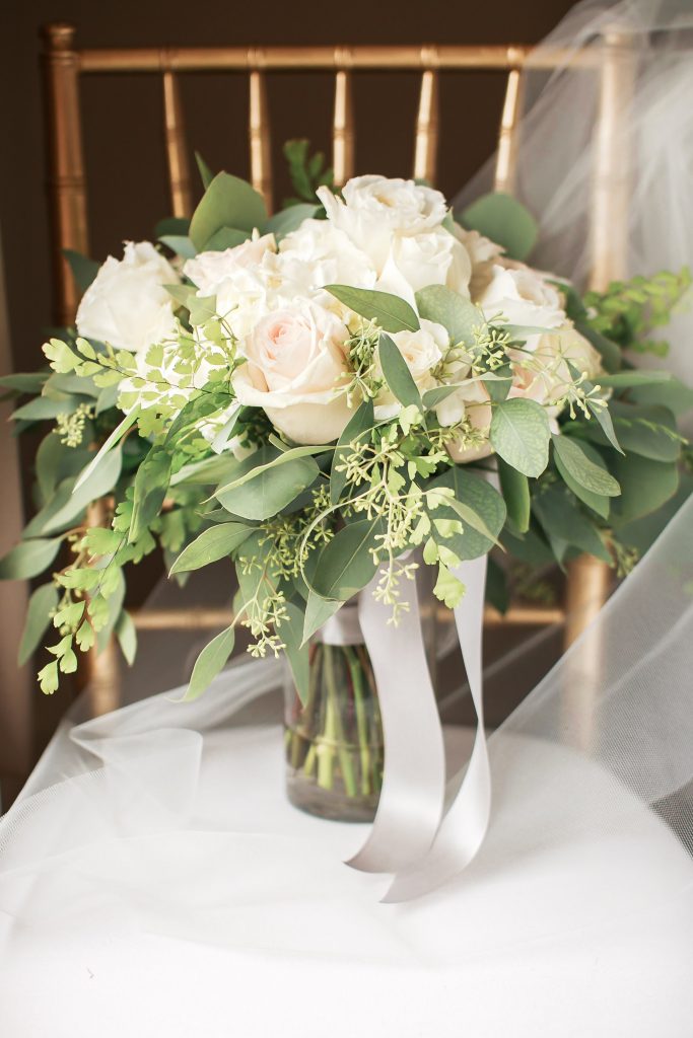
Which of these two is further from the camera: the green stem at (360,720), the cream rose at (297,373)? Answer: the green stem
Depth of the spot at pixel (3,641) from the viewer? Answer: 43.8 in
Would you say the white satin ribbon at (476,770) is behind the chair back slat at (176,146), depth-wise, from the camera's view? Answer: no
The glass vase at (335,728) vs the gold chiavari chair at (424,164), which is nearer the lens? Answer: the glass vase
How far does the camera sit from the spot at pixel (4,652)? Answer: 44.0 in
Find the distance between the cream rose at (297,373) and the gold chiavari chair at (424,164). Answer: 17.1 in
